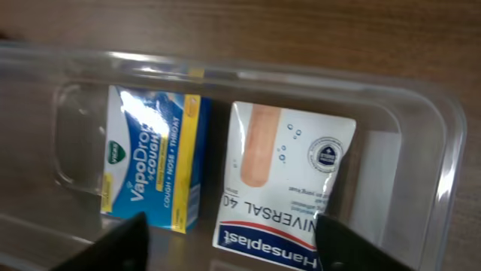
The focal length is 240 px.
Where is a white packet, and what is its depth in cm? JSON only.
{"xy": [288, 143], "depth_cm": 16.0}
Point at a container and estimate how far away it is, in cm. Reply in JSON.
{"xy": [393, 196], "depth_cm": 18.9}
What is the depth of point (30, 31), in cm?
25.6
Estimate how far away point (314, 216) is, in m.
0.161
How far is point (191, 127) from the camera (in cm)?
18.6
